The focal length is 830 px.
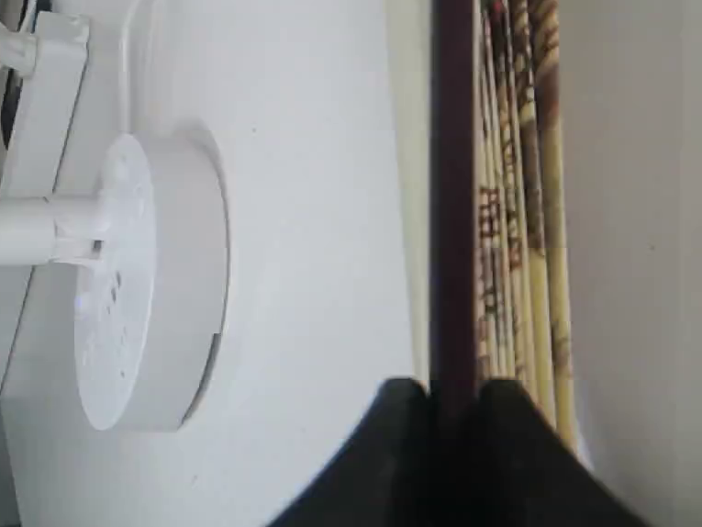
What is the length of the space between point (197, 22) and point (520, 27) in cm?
29.1

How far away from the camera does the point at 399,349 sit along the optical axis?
24.0 cm

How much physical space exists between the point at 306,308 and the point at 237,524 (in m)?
0.100

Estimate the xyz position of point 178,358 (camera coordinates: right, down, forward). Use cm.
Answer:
(-7.2, 4.0, 36.8)

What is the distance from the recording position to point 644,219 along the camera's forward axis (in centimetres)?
15.6

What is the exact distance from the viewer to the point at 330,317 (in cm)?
28.1

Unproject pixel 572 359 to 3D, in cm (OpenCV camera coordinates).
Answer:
(4.6, 2.0, 17.0)

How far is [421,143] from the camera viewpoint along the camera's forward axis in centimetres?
23.8

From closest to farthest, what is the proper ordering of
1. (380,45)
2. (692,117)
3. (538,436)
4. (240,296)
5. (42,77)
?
(538,436) → (692,117) → (380,45) → (240,296) → (42,77)

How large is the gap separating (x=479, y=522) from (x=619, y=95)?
3.88 inches

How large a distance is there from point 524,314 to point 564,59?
2.36 inches

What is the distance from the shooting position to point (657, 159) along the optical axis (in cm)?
15.5

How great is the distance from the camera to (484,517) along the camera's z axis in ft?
0.334

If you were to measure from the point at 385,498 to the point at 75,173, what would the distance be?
2.065 ft

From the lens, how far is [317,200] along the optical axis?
0.975ft

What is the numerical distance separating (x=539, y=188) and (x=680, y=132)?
1.18 inches

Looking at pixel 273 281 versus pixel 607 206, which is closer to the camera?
pixel 607 206

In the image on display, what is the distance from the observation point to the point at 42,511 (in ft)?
2.250

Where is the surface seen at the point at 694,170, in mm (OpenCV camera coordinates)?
(63, -17, 147)

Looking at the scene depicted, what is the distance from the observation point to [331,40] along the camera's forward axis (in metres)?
0.294

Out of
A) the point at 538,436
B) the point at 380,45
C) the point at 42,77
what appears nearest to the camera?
the point at 538,436

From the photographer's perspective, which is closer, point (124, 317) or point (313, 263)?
point (313, 263)
